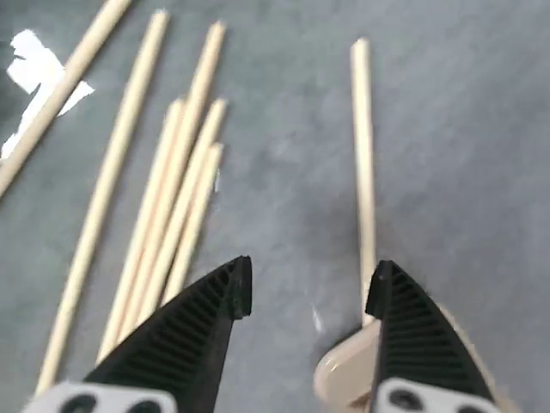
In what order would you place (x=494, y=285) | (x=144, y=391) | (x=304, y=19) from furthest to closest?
(x=494, y=285)
(x=304, y=19)
(x=144, y=391)

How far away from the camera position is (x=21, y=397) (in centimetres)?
19.2

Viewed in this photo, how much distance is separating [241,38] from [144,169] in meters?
0.067

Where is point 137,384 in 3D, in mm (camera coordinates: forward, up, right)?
(79, -36, -27)

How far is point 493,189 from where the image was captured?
0.606ft

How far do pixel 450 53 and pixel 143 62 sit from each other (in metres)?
0.126

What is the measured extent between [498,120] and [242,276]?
0.136 m

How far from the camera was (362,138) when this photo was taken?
0.170 m

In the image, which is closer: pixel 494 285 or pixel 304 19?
pixel 304 19

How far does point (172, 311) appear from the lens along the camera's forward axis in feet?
0.335

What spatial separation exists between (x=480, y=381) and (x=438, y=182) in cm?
11.8

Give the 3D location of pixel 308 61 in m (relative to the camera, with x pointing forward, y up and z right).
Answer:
(0.161, 0.059, 0.016)

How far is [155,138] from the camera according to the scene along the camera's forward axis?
6.42 inches

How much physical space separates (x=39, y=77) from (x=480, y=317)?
23.5 centimetres

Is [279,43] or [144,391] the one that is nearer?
[144,391]

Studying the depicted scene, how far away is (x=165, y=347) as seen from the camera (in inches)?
3.56

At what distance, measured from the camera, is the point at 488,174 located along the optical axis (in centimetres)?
18.2

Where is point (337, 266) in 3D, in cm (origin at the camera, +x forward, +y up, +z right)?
(18.9, -3.0, 3.2)

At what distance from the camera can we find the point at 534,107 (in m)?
0.175

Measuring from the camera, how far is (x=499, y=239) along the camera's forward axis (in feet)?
0.633

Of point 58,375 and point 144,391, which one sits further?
point 58,375

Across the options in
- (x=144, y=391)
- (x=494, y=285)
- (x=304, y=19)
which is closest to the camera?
(x=144, y=391)

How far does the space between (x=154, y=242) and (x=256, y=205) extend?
1.88 inches
